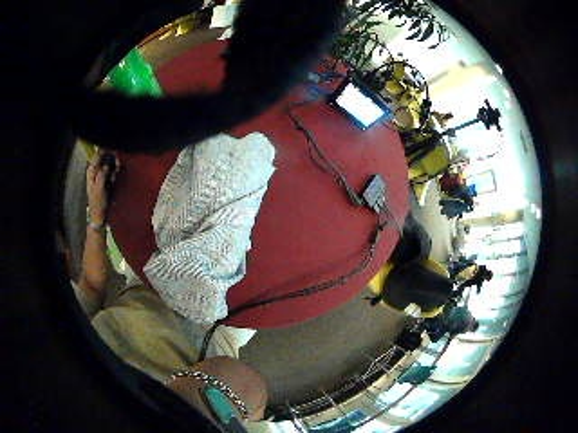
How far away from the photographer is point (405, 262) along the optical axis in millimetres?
593

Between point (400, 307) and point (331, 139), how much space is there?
920mm

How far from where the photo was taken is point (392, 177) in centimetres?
30.7

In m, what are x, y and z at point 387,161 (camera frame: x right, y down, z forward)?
(0.250, -0.126, 0.306)

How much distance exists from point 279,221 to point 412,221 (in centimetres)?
89.0

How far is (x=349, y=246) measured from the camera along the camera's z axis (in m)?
0.251

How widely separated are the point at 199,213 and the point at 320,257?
0.200 m

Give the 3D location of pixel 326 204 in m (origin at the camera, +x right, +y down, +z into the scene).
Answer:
(0.058, -0.007, 0.240)

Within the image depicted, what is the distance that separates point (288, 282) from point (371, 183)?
25.3 centimetres

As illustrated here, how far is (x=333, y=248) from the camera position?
0.240 m

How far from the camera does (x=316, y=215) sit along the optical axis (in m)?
0.234

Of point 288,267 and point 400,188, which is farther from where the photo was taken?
point 400,188

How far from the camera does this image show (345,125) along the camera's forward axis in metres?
0.276

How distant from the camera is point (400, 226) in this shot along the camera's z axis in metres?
0.309

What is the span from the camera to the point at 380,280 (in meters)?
0.634

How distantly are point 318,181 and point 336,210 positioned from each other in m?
0.063

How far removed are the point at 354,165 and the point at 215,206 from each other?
10.60 inches

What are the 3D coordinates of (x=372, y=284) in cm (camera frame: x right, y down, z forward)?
(46.2, 44.0, 65.5)

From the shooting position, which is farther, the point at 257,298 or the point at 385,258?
the point at 385,258

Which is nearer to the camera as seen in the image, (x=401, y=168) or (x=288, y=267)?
(x=288, y=267)

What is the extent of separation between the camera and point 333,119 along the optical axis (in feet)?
0.877
